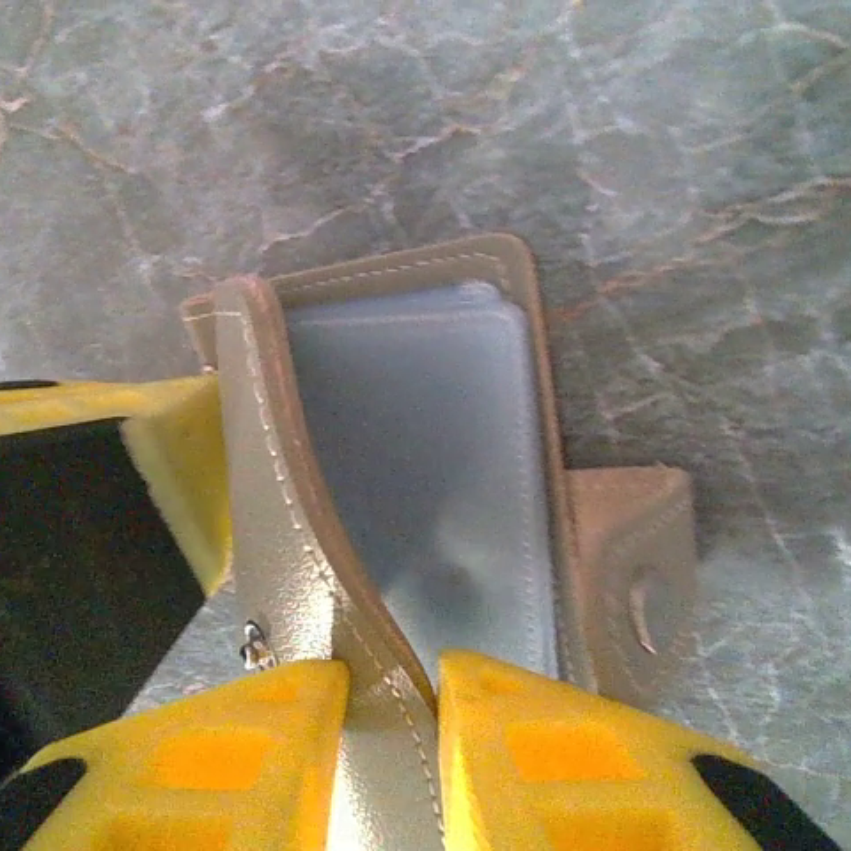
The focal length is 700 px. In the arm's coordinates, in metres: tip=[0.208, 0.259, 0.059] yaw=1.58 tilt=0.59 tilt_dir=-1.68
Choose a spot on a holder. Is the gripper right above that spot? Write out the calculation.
Holder: at (550, 410)
Going straight down, the gripper lands at: (383, 680)
Offset right in the picture ~ 0.006 m
Offset up in the picture ~ 0.027 m
Picture right, in the arm's axes = (cos(yaw), sin(yaw)) = (cos(1.58), sin(1.58)) = (-0.009, 1.000)
Picture up, in the arm's axes = (-sin(yaw), cos(yaw)) = (-1.000, -0.009)
Move = offset right * picture right + offset up * picture up = 0.006 * (-0.009, 1.000) + 0.027 * (-1.000, -0.009) = (-0.027, 0.006) m
Goal = tip + move = (0.208, 0.259) + (-0.027, 0.006) = (0.181, 0.265) m
Distance to move = sqrt((-0.027)**2 + 0.006**2) = 0.028 m
Lined up (within 0.02 m)? 0.028 >= 0.02, so no
